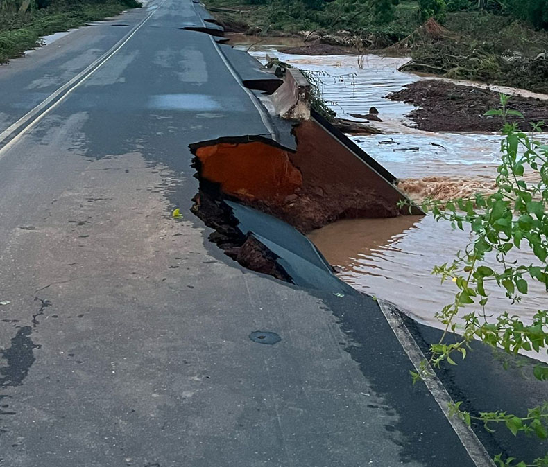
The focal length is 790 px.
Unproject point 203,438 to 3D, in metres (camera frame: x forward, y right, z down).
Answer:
(3.54, -0.32, 0.92)

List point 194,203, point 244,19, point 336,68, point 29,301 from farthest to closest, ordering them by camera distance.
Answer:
point 244,19, point 336,68, point 194,203, point 29,301

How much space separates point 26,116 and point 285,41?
3605 cm

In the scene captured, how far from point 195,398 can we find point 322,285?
2.44 m

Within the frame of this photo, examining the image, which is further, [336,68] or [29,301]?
[336,68]

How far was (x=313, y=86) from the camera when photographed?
1504cm

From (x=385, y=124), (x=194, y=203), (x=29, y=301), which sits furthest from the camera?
(x=385, y=124)

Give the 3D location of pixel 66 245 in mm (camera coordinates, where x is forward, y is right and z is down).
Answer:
(6027, -1584, 93)

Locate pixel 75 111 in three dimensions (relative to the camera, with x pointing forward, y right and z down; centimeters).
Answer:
(1208, -303, -187)

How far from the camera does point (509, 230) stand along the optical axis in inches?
123

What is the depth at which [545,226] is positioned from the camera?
315 centimetres

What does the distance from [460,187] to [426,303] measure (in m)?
5.25

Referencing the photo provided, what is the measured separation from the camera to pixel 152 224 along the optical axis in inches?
259

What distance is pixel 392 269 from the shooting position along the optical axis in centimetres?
816

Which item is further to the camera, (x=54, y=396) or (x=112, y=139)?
(x=112, y=139)

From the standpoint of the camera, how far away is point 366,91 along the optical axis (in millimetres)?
24922

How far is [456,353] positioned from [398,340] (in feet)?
1.19

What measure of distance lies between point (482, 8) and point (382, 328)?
2184 inches

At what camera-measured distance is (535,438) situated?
12.1ft

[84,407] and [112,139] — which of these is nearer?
[84,407]

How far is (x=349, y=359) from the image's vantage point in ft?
14.4

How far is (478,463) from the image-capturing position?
135 inches

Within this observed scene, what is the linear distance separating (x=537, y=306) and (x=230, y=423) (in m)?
4.33
